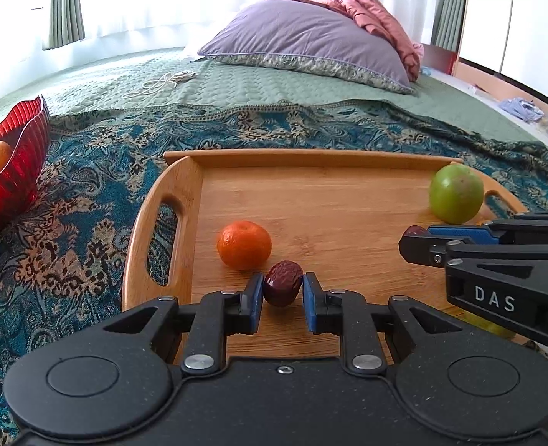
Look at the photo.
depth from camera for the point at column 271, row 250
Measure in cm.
20.8
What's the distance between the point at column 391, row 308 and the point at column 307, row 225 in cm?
14.2
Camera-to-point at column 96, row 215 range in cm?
22.4
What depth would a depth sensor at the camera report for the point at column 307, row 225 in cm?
23.0
